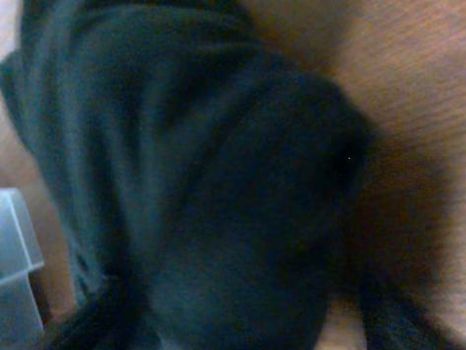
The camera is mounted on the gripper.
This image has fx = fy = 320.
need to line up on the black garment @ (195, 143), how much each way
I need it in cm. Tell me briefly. Roughly 1 cm left and 5 cm up.
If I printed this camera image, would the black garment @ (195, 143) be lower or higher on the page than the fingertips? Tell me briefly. In the camera image, the black garment @ (195, 143) appears higher than the fingertips.
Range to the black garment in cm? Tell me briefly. Looks like 7 cm.
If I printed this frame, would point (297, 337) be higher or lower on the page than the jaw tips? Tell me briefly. In the frame, point (297, 337) appears lower than the jaw tips.
